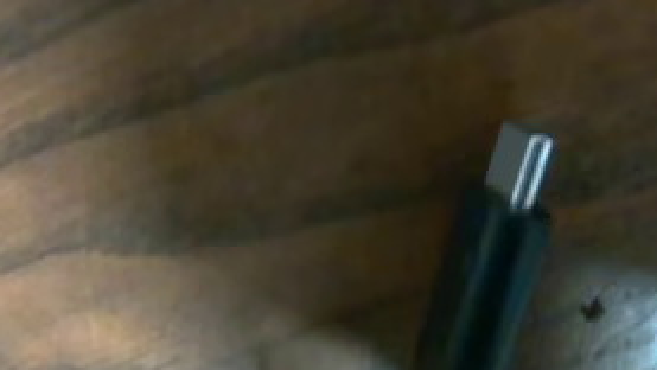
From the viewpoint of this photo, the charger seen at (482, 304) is 8.2 cm away.
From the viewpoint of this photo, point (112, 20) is 8.7 cm away.
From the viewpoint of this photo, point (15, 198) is 10.0 cm away.
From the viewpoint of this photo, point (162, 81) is 8.8 cm away.
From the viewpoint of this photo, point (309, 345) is 9.7 cm away.
